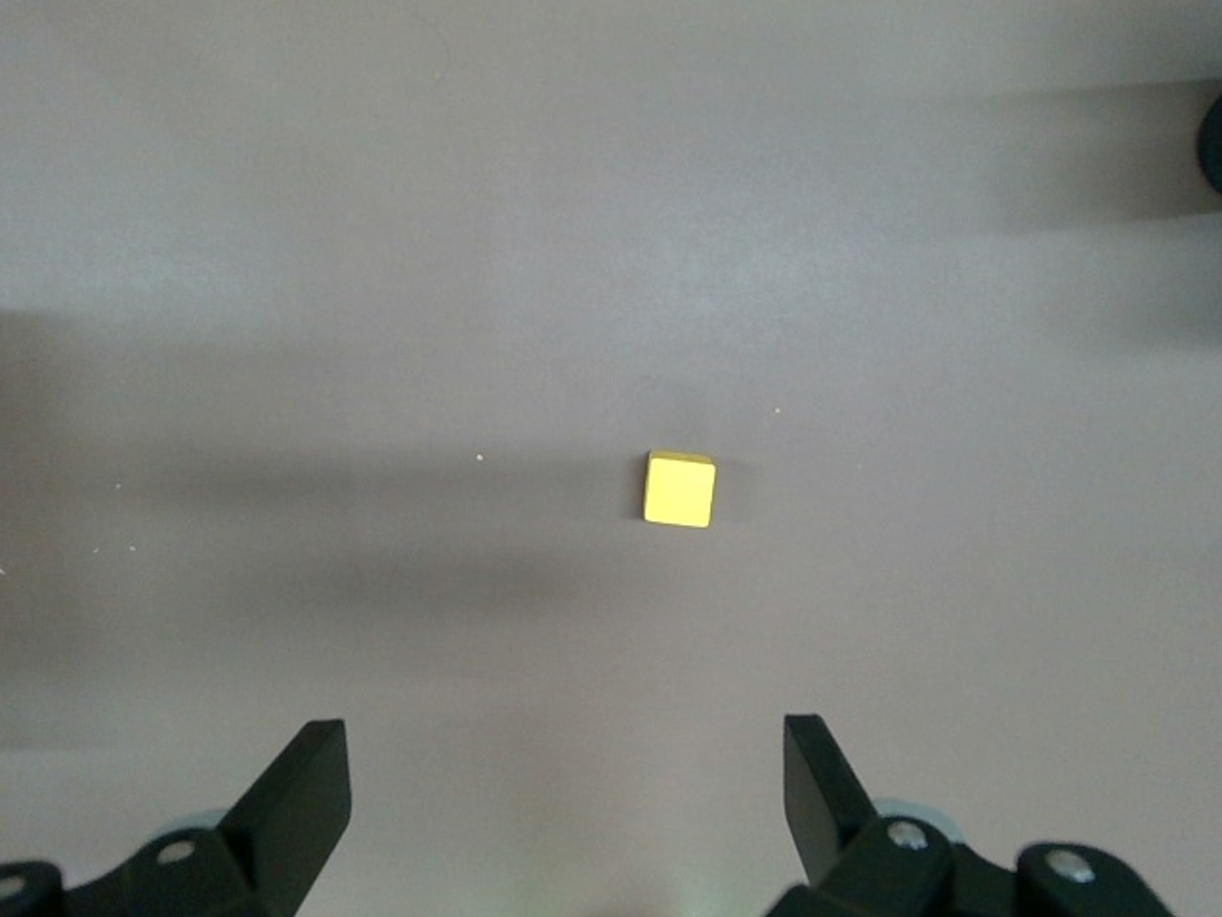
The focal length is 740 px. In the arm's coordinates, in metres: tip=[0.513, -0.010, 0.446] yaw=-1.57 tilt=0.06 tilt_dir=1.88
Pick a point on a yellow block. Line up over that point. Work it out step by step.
Yellow block: pixel (680, 478)
Where the gripper would land: (626, 461)
Gap right in the picture ≈ 0.043 m
Gap up in the picture ≈ -0.007 m
Picture right, in the arm's axes = (cos(yaw), sin(yaw)) = (cos(-1.57), sin(-1.57)) = (0.001, -1.000)
Picture up, in the arm's axes = (-sin(yaw), cos(yaw)) = (1.000, 0.001)
Move = gap right × picture right + gap up × picture up = 0.043 × (0.001, -1.000) + (-0.007) × (1.000, 0.001) = (-0.007, -0.043) m
Target = tip + move = (0.513, -0.010) + (-0.007, -0.043) = (0.506, -0.053) m
Length of the move = √((-0.007)² + (-0.043)²) = 0.044 m
Lined up already (within 0.02 m)? 0.044 ≥ 0.02, so no
